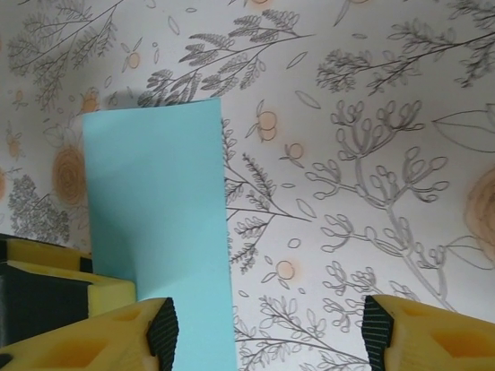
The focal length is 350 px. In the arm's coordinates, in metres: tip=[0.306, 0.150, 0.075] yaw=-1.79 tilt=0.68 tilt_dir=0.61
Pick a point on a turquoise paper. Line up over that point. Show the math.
Turquoise paper: at (154, 166)
Going straight down, the gripper lands at: (346, 261)
Gap right in the image ≈ -0.107 m
Gap up in the image ≈ 0.044 m
Image right, in the arm's axes = (cos(yaw), sin(yaw)) = (cos(-1.79), sin(-1.79)) = (-0.217, -0.976)
Image up, in the arm's axes = (-sin(yaw), cos(yaw)) = (0.976, -0.217)
Move = gap right × image right + gap up × image up = -0.107 × (-0.217, -0.976) + 0.044 × (0.976, -0.217) = (0.066, 0.095) m
Target = tip + move = (0.306, 0.150) + (0.066, 0.095) = (0.372, 0.245) m
Length of the move = √(0.066² + 0.095²) = 0.116 m
Lined up before the move (within 0.02 m)? 0.116 ≥ 0.02, so no
